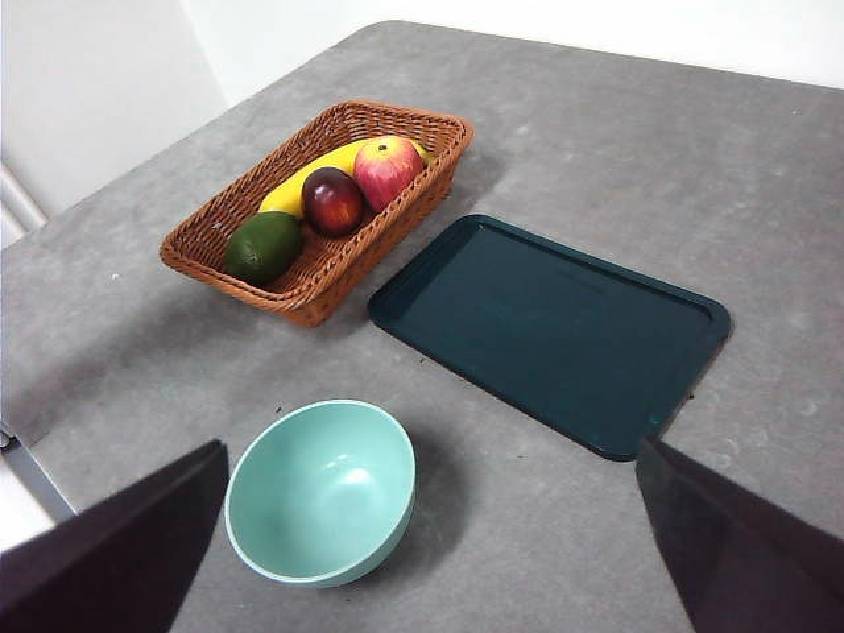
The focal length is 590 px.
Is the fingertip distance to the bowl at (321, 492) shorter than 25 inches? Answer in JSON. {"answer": true}
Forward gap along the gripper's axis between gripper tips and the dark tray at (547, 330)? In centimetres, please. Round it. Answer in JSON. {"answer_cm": 34}
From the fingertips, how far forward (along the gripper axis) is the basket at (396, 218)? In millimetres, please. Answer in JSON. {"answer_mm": 426}
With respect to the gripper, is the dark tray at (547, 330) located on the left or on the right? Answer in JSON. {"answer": "right"}
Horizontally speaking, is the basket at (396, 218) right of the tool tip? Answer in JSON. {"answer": false}
